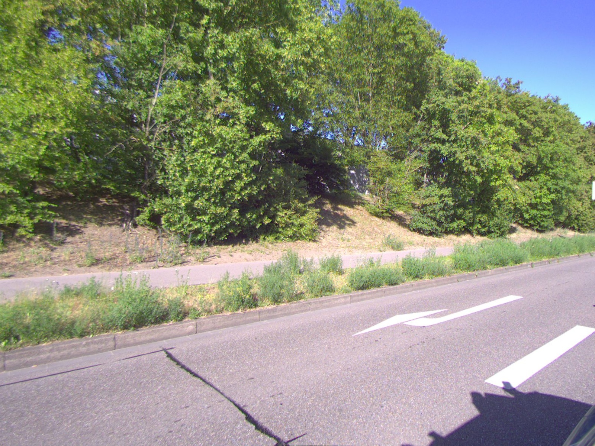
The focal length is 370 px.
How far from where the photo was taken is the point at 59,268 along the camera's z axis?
25.8 ft

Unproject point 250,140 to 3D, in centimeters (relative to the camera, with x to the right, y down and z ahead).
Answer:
(-131, -222, 1034)

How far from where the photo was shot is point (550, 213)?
27.2 metres

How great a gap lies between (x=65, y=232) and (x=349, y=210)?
38.5 ft

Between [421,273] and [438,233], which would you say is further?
[438,233]

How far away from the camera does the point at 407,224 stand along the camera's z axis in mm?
18399

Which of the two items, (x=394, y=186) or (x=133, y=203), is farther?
(x=394, y=186)

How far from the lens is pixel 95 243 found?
9383 mm

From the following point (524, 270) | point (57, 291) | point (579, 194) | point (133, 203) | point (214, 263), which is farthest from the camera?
point (579, 194)

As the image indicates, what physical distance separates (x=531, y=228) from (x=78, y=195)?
29.7 metres

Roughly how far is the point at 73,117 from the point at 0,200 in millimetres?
2504

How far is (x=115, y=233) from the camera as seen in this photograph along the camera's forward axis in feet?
33.0

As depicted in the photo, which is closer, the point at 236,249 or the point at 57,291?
the point at 57,291

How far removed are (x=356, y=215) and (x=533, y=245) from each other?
7.30 metres

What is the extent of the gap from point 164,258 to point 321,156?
9.86 meters

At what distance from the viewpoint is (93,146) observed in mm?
11940

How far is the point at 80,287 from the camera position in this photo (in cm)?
594

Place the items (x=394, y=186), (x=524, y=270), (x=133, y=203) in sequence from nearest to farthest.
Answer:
(x=133, y=203)
(x=524, y=270)
(x=394, y=186)

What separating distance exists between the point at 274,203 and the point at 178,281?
5676mm

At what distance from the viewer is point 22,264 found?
304 inches

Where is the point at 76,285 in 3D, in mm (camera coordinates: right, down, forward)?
(-3418, 937, 5888)

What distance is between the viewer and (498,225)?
2103 cm

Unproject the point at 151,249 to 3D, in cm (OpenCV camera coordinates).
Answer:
(-375, 66, 965)
